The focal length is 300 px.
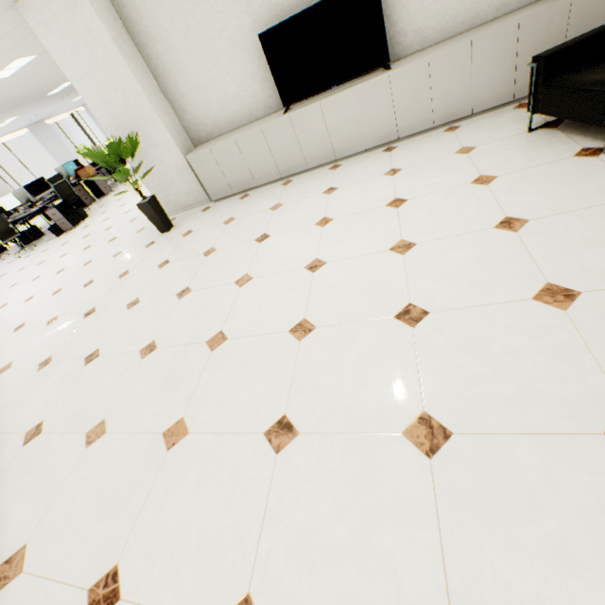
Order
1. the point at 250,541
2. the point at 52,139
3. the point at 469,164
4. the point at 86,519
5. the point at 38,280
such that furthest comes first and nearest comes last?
the point at 52,139 → the point at 38,280 → the point at 469,164 → the point at 86,519 → the point at 250,541

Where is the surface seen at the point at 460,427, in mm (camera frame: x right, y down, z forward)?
(713, 564, 1361)

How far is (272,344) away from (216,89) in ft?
13.7

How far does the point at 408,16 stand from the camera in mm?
3566

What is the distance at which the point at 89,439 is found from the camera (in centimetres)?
218

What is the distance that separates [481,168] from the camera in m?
2.84

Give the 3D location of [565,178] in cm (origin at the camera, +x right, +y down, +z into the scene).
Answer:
(201, -95, 231)

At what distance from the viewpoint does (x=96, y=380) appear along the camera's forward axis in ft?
8.77

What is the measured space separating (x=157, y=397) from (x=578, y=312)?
104 inches

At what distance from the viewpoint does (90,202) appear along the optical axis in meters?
9.93

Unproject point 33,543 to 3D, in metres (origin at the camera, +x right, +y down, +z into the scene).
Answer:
(-1.55, 1.38, 1.74)

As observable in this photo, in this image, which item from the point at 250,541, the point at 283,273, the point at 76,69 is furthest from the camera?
the point at 76,69

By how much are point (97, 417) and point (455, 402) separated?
2.49 m

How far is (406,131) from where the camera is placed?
3.95 metres

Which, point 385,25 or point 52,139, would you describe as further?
point 52,139

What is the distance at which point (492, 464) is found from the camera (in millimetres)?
1225

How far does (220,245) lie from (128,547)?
299 centimetres

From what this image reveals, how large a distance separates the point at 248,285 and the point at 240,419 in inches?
53.7

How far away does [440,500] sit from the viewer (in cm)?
120

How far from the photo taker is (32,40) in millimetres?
5031

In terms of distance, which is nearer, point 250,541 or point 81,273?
point 250,541

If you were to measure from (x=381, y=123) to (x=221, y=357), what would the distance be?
11.8 ft

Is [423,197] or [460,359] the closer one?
[460,359]
